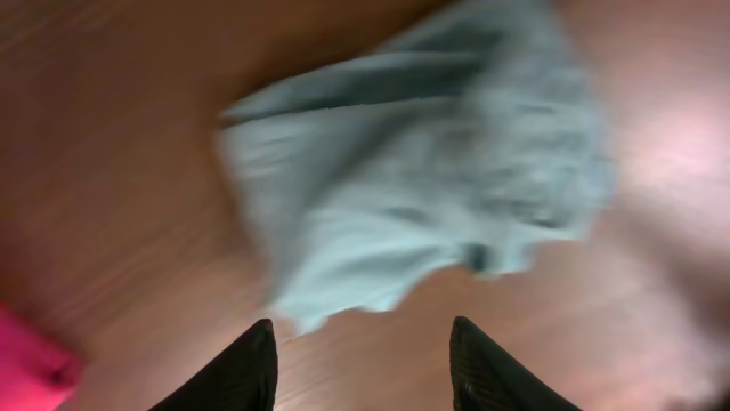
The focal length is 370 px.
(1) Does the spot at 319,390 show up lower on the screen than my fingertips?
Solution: Yes.
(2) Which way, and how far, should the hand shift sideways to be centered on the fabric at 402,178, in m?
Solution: From here, 0.025 m to the right.
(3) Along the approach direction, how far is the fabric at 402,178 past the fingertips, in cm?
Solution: The fabric at 402,178 is 16.2 cm ahead.
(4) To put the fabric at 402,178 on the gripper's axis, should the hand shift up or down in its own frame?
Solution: You'd move down.
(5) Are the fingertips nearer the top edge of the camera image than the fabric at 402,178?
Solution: No.
